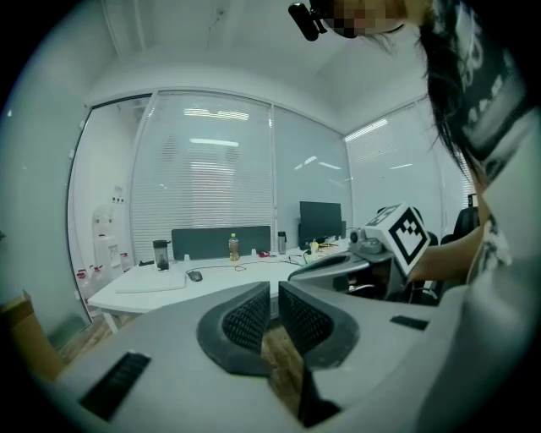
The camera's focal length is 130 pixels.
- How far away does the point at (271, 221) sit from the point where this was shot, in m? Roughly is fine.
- 1.19 m
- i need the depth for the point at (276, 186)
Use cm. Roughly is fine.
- 122 cm
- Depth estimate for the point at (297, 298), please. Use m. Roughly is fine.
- 0.08 m
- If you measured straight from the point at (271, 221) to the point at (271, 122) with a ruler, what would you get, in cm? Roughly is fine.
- 108 cm
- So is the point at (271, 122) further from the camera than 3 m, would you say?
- no
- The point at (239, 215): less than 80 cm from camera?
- no
